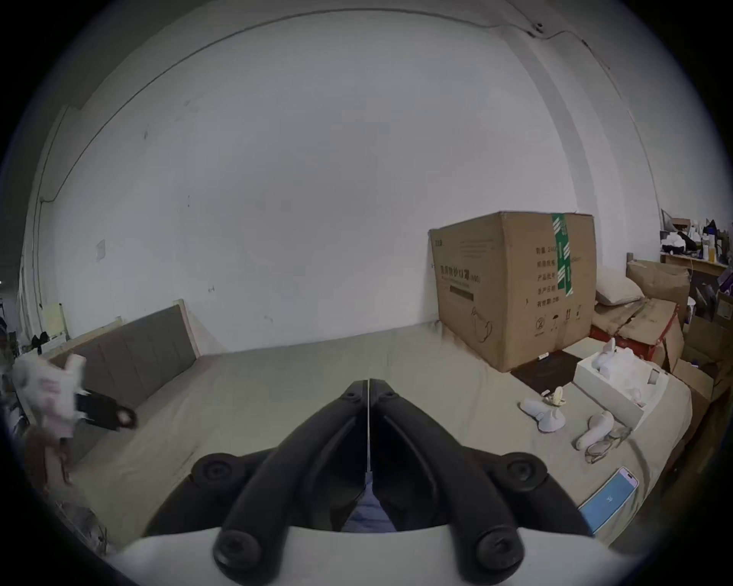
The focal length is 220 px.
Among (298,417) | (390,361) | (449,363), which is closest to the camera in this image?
(298,417)

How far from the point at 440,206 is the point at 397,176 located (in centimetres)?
27.8

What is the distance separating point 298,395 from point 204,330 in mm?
893

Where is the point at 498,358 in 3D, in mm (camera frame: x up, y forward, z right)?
(-210, 597, 426)

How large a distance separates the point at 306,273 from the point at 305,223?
254mm

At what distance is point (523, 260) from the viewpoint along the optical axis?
0.509 metres

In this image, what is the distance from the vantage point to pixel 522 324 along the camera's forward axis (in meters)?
0.545

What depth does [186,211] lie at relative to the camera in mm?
946

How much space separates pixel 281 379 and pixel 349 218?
0.803m

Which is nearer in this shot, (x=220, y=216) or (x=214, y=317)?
(x=220, y=216)

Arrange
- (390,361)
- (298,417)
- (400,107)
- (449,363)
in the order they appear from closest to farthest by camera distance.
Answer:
(298,417) → (449,363) → (390,361) → (400,107)

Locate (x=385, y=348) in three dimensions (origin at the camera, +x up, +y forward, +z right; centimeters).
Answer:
(-23.9, 91.1, 8.2)

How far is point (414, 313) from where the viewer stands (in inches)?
45.35

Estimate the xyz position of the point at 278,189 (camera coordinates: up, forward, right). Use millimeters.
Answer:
(539, 982, -457)

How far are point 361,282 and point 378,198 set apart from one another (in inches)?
17.19

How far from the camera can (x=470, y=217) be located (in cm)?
107.7

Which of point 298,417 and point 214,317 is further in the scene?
point 214,317

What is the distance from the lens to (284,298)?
3.561ft

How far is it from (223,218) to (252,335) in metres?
0.678

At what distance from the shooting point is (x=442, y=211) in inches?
41.81

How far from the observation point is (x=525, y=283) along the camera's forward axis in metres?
0.521

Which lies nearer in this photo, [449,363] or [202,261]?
[449,363]

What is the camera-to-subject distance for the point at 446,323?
106.0 centimetres
